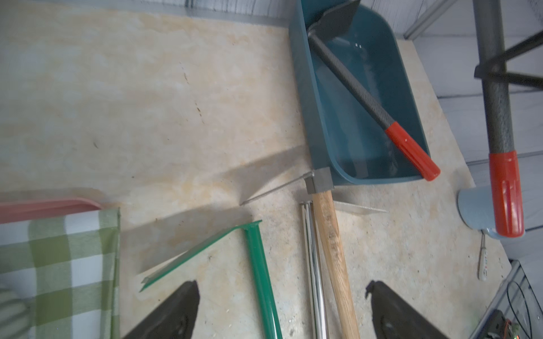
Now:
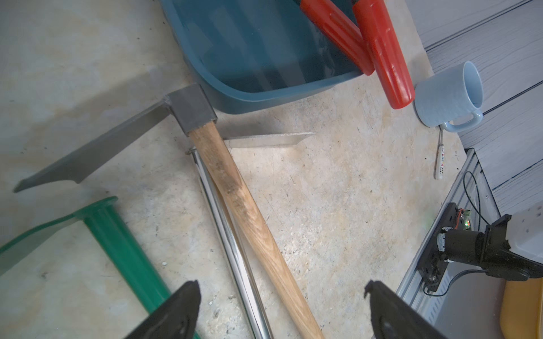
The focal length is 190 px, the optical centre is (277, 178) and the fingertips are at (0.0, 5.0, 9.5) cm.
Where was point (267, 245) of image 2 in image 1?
[345, 285]
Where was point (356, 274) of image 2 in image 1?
out of view
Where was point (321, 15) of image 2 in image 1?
[399, 139]
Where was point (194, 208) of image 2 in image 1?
[293, 242]
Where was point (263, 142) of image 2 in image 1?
[342, 208]
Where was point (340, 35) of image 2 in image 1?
[411, 153]
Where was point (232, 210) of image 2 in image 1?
[328, 250]
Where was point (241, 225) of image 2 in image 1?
[331, 263]
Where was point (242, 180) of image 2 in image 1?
[338, 231]
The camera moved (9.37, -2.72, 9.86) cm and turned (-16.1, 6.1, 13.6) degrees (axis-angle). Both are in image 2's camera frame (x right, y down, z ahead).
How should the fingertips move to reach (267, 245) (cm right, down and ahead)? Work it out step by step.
Same point in image 1: (345, 285)
Lens distortion: small
Without the rotation = (345, 285) rotated by (16.1, -6.1, -13.6) degrees = (332, 207)
Shift in x = 332 − 267 = 65 px
Pixels from centre = 332 − 277 = 55 px
Depth = (focal length × move right − pixels from centre × move ahead) / shift = (190 × 9.37 − 55 × 9.86) / 65 = (1780.3 − 542.3) / 65 = 1238 / 65 = 19.0 cm
Right of the camera ≈ -1.0 cm
Down from the camera ≈ 6.4 cm
From the fingertips = (right, down, depth) − fingertips = (-1.0, 6.4, 19.0) − (0.0, 5.0, 9.5) = (-1.0, 1.4, 9.5) cm
Between the fingers? no
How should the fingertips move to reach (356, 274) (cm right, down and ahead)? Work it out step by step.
Same point in image 1: out of view, so can't triangulate
Depth by eye ≈ 30.2 cm
Right of the camera ≈ 12.5 cm
Down from the camera ≈ 14.3 cm
From the fingertips = (right, down, depth) − fingertips = (12.5, 14.3, 30.2) − (0.0, 5.0, 9.5) = (12.5, 9.3, 20.7) cm
Between the fingers? no
